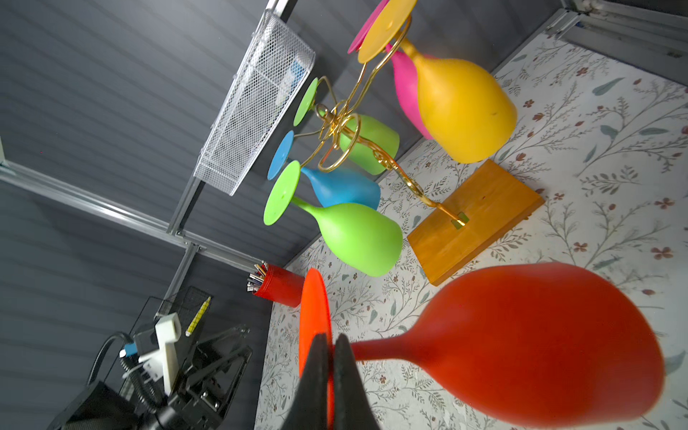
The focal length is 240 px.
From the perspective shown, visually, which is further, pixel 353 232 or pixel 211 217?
pixel 211 217

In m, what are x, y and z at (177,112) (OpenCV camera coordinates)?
(-0.403, -0.238, 0.632)

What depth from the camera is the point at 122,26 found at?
19.83 inches

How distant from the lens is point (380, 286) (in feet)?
1.85

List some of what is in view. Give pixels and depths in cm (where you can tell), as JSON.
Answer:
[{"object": "bowl", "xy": [540, 343], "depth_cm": 10.4}, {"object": "gold wire rack", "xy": [449, 213]}]

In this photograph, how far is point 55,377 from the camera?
58.8 centimetres

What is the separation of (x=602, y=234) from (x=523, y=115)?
0.24 metres

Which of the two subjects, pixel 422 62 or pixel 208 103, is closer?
pixel 422 62

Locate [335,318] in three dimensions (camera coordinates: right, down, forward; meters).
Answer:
(0.010, 0.275, 0.653)

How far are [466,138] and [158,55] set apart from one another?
65.5 centimetres

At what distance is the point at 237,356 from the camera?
332 millimetres

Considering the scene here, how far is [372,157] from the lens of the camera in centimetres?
41.0

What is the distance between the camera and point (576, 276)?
0.12 meters

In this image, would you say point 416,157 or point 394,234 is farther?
point 416,157

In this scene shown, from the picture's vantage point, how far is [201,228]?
0.95m

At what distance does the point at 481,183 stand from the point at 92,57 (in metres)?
0.86

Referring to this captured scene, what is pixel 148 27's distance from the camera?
506mm

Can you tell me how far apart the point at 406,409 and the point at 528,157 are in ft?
1.47
